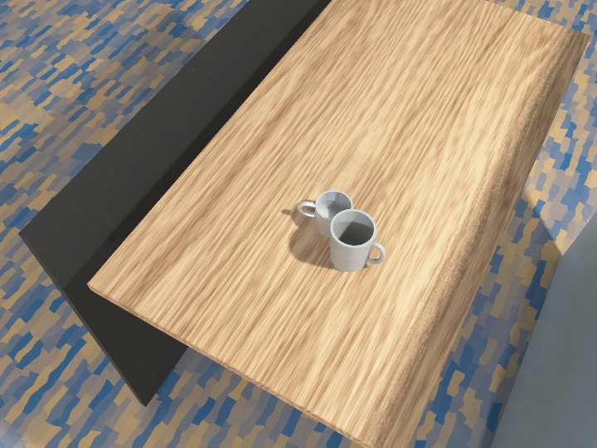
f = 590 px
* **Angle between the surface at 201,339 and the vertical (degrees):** 90
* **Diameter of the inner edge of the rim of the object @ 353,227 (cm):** 7.5
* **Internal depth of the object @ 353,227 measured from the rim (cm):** 9.8
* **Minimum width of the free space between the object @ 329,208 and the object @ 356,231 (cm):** 0.6
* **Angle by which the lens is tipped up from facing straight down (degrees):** 33
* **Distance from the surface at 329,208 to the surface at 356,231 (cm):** 9.6
